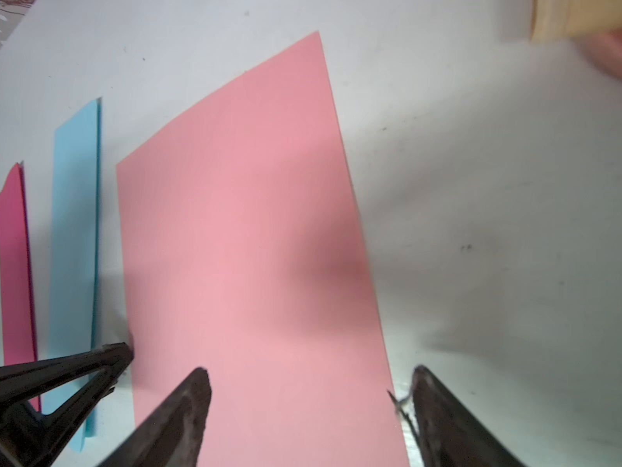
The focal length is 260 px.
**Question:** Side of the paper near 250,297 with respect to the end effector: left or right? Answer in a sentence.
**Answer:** The paper near 250,297 is positioned to the gripper's left.

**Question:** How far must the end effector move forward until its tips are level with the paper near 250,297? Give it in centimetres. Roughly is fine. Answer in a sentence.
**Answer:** Looking down the gripper's axis, the fingertips are behind the paper near 250,297 by 6cm.

